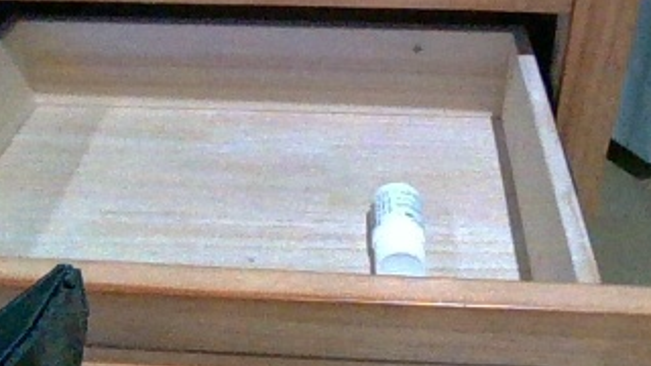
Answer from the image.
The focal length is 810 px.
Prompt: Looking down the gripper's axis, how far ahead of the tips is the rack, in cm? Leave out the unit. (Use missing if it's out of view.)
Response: missing

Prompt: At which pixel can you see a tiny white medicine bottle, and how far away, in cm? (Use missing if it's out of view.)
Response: <399, 226>, 38.7 cm

